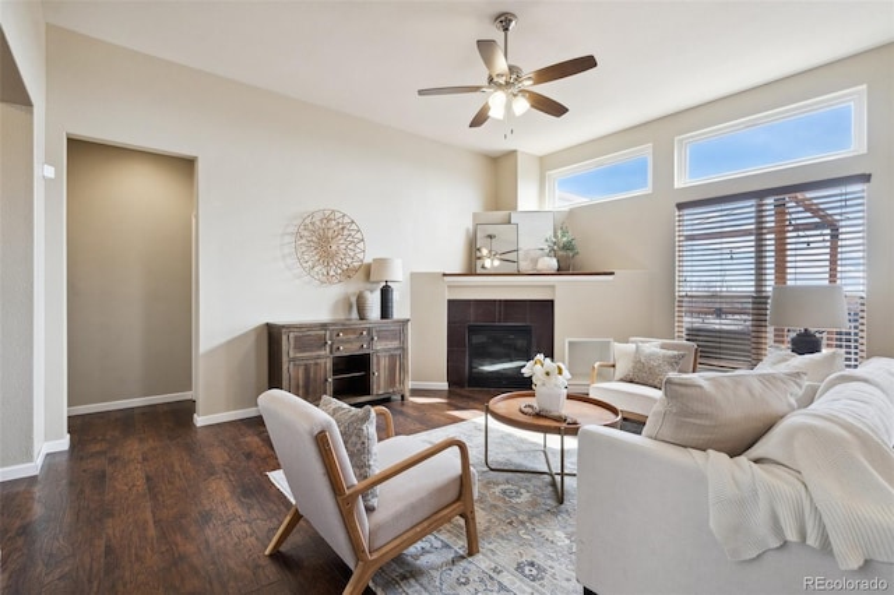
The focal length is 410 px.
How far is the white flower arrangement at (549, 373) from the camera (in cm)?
268.3
